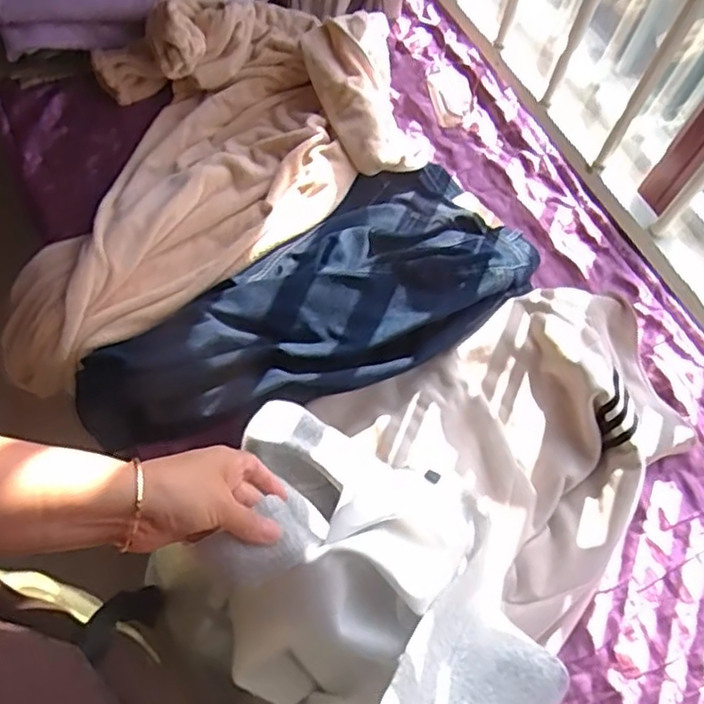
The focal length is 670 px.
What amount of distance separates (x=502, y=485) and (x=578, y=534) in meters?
0.098

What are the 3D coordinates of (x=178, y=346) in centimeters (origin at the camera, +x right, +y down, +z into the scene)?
(-20.2, -0.6, 78.2)

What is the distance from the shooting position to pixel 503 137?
1033mm

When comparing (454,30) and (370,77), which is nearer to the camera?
(370,77)

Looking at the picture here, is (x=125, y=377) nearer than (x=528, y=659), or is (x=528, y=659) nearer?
(x=528, y=659)

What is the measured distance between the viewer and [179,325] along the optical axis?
81.0cm

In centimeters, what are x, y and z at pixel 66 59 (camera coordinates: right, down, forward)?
(-43.8, -44.8, 101.2)

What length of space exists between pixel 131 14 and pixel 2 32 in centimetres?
19.5

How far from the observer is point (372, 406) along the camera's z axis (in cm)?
83.0

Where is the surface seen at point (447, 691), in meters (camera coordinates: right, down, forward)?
(0.068, 0.242, 0.488)

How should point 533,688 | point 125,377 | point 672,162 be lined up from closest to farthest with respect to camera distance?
point 533,688
point 125,377
point 672,162

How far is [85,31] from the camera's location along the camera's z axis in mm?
987

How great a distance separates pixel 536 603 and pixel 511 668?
0.194 m

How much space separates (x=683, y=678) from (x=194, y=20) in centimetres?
103.5

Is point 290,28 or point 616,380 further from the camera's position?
point 290,28

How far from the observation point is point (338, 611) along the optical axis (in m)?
0.473

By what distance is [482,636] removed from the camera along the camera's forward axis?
55.8 cm

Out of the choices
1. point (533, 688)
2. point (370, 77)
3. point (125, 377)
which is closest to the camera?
point (533, 688)

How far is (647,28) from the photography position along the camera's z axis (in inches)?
35.77

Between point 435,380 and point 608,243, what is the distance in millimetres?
349

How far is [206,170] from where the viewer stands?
0.919 metres

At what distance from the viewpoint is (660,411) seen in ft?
2.797

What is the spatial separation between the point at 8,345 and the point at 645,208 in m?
0.860
